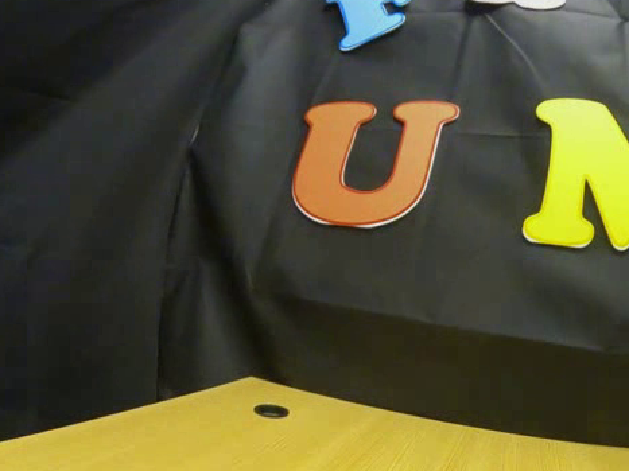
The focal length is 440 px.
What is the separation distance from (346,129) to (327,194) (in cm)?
15.9

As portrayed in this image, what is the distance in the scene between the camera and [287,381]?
740 mm

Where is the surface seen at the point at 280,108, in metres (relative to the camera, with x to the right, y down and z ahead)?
(-0.087, -0.308, 0.895)

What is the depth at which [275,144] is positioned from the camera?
0.870m

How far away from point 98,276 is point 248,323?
1.004 ft

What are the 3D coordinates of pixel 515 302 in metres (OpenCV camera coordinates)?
(0.299, 0.109, 0.587)

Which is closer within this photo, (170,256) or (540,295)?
(540,295)

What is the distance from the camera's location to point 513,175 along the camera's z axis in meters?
0.654

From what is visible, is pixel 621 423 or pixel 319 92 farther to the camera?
pixel 319 92

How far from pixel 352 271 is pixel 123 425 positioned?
45.3 cm

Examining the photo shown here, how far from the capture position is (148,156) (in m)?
0.807

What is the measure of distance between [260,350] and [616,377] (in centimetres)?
61.7

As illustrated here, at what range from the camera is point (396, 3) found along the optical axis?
93.1cm

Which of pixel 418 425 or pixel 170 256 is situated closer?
pixel 418 425

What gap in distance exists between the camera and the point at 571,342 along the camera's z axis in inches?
20.64

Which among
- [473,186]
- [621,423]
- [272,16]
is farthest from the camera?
[272,16]

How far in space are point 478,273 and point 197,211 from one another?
565mm

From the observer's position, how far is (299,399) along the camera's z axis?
64.0 cm

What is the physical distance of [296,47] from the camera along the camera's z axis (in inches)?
37.41

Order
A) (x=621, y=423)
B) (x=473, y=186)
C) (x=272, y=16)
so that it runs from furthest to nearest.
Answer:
(x=272, y=16) → (x=473, y=186) → (x=621, y=423)

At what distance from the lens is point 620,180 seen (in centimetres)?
55.6

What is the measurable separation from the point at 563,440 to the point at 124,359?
0.783 metres

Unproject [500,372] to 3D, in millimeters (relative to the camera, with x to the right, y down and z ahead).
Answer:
(274, 230, 568)
